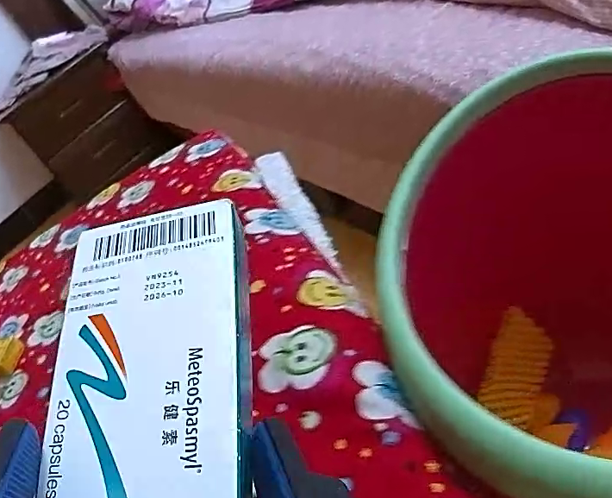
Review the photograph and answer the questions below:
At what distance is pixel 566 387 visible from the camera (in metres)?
0.38

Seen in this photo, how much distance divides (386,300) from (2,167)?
2.07 m

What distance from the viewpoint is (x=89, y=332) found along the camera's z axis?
12.1 cm

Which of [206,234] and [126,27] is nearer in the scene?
[206,234]

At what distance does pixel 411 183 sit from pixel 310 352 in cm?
10.0

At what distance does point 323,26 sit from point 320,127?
188 mm

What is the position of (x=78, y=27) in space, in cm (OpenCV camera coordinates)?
(-81.1, -86.9, 177.8)

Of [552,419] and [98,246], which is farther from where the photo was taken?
[552,419]

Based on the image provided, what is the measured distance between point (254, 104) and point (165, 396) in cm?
102.8

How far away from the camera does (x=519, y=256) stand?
1.104ft

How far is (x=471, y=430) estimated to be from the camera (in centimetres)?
16.3

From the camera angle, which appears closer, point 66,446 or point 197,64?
point 66,446

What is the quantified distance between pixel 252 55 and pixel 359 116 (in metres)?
0.32

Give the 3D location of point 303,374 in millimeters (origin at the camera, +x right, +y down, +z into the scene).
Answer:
(0, 54, 228)

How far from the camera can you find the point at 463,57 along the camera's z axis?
632 millimetres

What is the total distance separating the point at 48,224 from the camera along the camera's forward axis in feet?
6.40

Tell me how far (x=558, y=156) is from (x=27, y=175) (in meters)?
2.08

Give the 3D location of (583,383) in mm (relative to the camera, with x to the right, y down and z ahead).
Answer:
(232, 98, 383)

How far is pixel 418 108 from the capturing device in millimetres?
683

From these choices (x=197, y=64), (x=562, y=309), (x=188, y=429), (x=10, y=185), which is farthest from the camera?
(x=10, y=185)

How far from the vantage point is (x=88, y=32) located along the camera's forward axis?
170.9 cm

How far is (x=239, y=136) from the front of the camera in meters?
1.28

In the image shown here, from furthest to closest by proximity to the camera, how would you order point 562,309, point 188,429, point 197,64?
point 197,64 > point 562,309 > point 188,429
